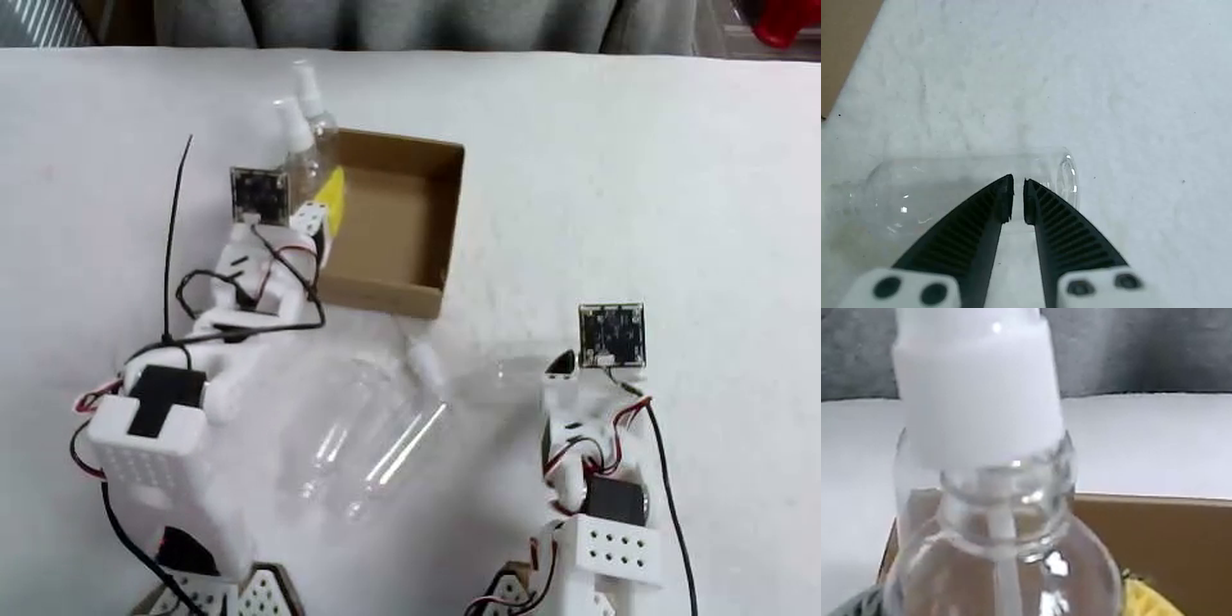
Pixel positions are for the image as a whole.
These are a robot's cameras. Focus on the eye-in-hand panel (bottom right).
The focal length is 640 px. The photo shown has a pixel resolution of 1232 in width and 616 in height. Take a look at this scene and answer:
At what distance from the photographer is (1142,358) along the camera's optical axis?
41.6 centimetres

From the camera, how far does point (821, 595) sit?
246 mm

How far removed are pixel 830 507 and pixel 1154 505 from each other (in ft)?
0.497

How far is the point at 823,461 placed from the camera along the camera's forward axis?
0.324 meters

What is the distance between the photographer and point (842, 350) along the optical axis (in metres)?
0.396

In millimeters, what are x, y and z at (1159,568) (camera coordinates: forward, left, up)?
(242, -49, -40)

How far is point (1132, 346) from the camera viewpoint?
410 mm

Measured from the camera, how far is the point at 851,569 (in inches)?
10.19

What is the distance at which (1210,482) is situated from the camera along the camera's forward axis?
13.30 inches

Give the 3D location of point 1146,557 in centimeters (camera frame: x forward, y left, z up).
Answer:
(23.9, -4.4, -3.5)

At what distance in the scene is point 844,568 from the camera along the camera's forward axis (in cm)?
25.9

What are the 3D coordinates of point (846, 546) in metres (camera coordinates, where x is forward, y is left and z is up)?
(0.271, 0.078, -0.036)

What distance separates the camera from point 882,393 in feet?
1.364
